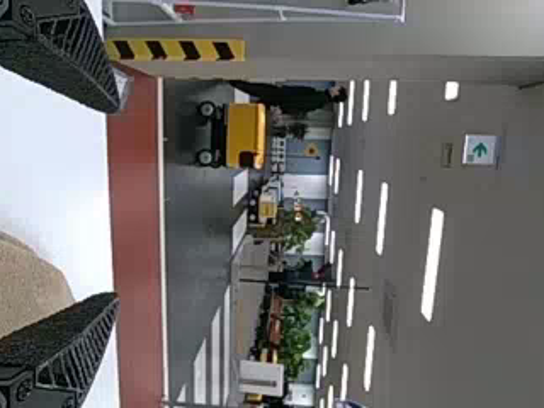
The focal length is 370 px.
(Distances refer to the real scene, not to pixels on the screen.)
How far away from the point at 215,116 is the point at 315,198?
7.829 meters

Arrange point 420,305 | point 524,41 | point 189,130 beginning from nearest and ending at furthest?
point 524,41 → point 189,130 → point 420,305

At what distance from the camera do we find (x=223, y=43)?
196.8 centimetres

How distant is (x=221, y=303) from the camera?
5.985m

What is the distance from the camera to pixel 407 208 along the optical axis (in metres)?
5.247

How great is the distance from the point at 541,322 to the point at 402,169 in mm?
3479

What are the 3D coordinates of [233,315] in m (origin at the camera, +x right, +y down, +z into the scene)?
(-0.724, 2.096, 6.917)

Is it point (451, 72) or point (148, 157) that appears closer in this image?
point (451, 72)

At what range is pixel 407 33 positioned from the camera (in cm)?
189.1

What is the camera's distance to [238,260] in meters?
7.192

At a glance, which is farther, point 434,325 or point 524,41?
point 434,325

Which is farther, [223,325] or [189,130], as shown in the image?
[223,325]

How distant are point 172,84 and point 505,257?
121.68 inches

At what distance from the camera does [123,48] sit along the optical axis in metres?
2.028

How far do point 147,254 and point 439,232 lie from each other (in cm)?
301.1

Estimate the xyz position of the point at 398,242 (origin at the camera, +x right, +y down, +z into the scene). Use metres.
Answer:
(1.891, 0.573, 5.553)

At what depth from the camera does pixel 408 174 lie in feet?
17.040

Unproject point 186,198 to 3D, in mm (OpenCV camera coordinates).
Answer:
(-914, -63, 3896)

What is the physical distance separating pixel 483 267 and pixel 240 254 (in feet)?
16.887

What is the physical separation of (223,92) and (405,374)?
187.45 inches

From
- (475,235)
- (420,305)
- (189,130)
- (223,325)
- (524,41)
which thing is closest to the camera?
(524,41)

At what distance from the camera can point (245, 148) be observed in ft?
13.337

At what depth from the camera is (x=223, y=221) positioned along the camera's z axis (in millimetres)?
6016
